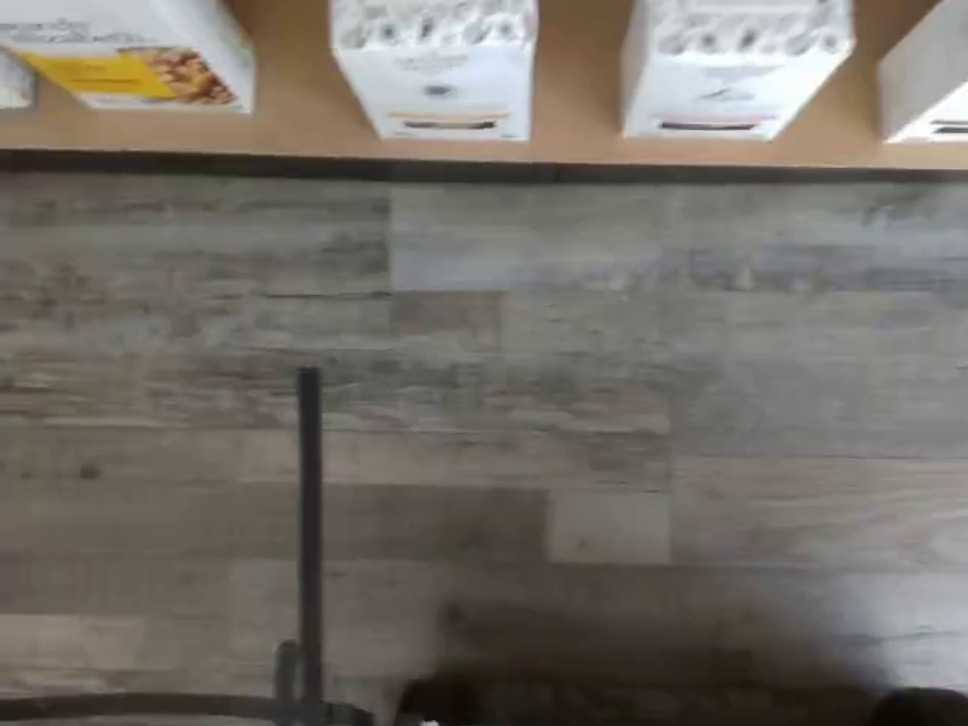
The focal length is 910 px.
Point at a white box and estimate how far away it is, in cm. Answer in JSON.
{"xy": [439, 68], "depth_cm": 58.7}
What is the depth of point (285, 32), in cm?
74.4
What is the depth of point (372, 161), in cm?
76.9
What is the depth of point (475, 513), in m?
0.795
